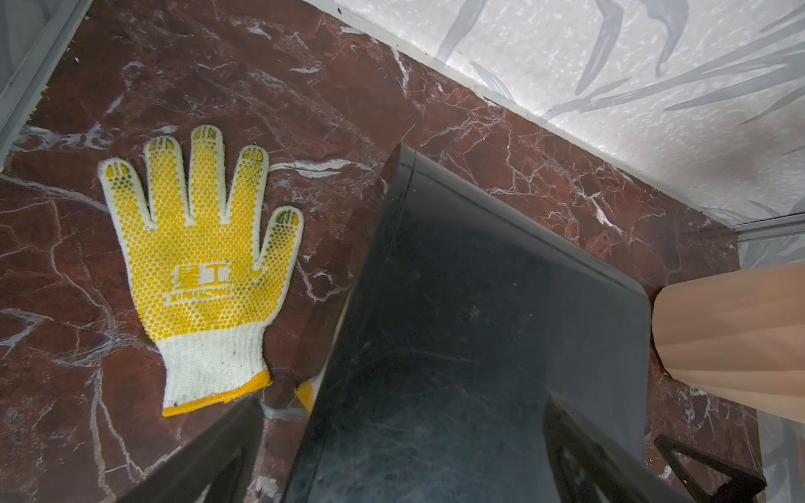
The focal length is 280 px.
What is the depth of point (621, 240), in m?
0.477
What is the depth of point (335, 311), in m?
0.291
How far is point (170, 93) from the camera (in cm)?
26.8
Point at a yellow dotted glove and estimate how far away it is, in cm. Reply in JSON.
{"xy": [200, 262], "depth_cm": 24.9}
